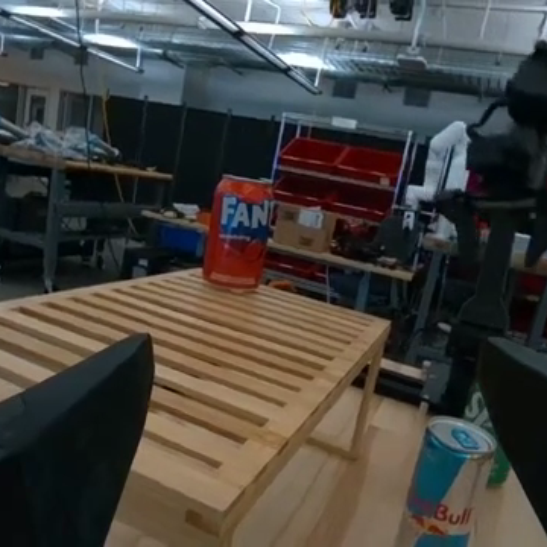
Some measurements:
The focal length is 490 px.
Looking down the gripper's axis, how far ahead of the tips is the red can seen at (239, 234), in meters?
0.411 meters
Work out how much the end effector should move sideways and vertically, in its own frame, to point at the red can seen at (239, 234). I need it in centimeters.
Left: 5.9 centimeters, down: 8.0 centimeters
